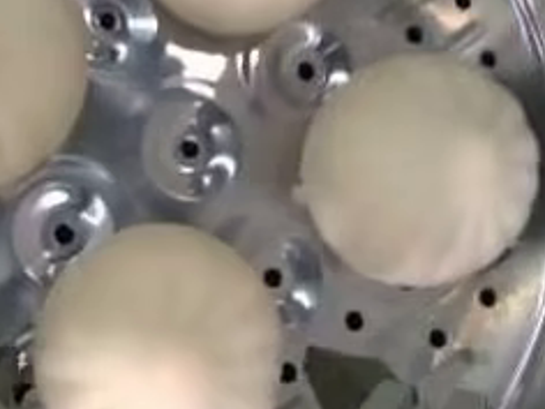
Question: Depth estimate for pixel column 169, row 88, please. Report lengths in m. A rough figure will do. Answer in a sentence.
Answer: Seen from the camera, pixel column 169, row 88 lies at a depth of 0.25 m.

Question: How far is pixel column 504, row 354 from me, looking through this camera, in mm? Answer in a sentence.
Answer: The range from the camera to pixel column 504, row 354 is 282 mm.

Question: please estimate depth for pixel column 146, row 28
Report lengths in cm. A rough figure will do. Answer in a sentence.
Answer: Relative to the camera, pixel column 146, row 28 sits at a depth of 25 cm.

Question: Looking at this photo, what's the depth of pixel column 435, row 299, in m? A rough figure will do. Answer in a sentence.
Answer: From where the picture was taken, pixel column 435, row 299 is about 0.28 m away.

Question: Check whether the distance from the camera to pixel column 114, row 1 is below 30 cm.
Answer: Yes.

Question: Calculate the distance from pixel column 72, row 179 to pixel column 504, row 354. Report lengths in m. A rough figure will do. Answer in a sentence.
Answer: The actual distance between pixel column 72, row 179 and pixel column 504, row 354 is close to 0.16 m.

